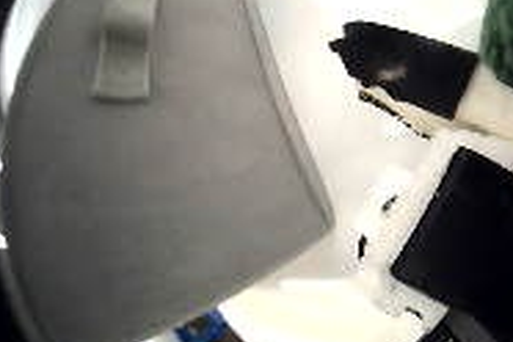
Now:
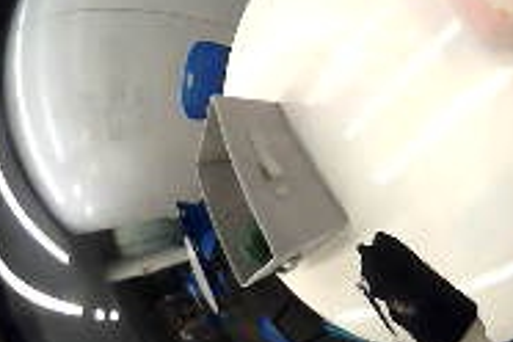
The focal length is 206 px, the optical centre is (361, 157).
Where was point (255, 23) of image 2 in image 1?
out of view
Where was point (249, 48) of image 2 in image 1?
out of view
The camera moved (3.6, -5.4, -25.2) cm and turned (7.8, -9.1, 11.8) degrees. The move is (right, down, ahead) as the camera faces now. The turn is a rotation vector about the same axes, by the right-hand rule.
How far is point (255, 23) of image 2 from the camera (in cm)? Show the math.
Match in image 1: out of view, so can't triangulate
Estimated depth ≈ 52.4 cm
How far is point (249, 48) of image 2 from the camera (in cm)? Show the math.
Match in image 1: out of view, so can't triangulate
Estimated depth ≈ 54.4 cm
